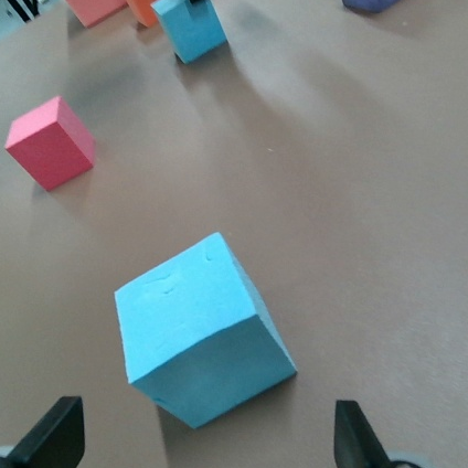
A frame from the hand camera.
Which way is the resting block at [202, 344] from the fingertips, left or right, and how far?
0.5 centimetres left
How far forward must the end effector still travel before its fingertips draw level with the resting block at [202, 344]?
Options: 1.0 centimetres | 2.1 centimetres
2.1 centimetres
